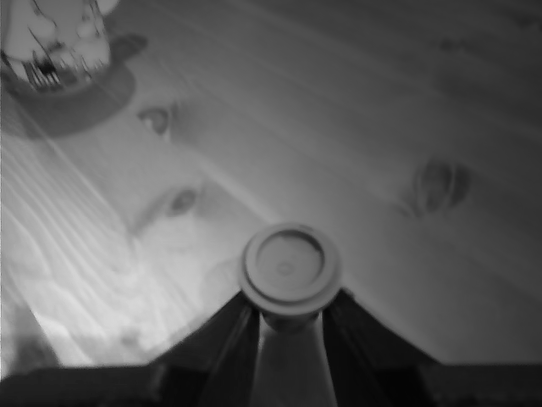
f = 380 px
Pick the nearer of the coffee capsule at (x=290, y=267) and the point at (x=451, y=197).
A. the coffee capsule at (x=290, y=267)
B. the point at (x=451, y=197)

A. the coffee capsule at (x=290, y=267)

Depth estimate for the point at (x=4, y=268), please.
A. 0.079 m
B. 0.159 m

B. 0.159 m

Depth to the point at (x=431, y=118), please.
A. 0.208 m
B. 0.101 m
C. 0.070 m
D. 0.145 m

A. 0.208 m

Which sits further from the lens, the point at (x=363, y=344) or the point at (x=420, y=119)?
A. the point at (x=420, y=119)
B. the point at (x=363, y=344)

A. the point at (x=420, y=119)

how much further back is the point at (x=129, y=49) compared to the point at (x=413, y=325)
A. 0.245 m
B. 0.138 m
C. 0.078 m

B. 0.138 m

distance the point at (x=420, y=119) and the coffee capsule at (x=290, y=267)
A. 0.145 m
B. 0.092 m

A. 0.145 m

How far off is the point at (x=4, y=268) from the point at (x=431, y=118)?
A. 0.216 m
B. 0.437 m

A. 0.216 m

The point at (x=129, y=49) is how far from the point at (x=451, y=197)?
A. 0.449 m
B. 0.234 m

B. 0.234 m

